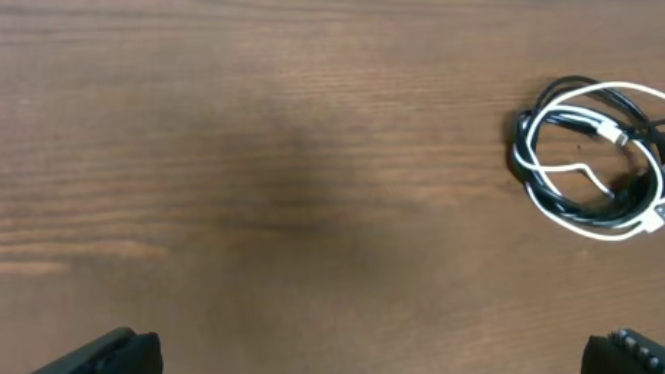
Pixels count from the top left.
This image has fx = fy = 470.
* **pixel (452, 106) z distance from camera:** 15 inches
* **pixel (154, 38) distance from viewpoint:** 16 inches
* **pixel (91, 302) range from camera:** 12 inches
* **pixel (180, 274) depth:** 12 inches
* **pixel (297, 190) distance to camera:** 14 inches
